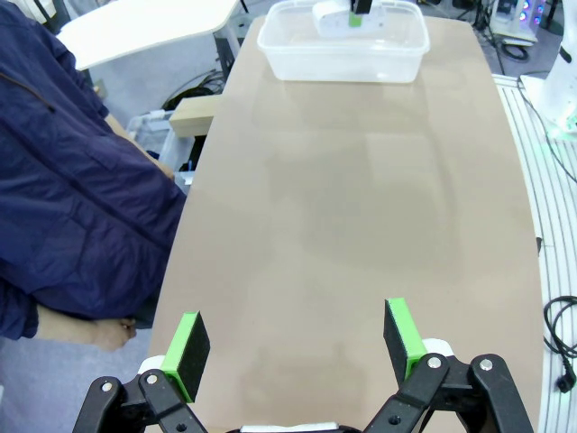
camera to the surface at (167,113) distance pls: ~177.6 cm
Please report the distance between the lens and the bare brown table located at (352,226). ~48.9 cm
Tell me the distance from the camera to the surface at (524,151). ~64.2 cm
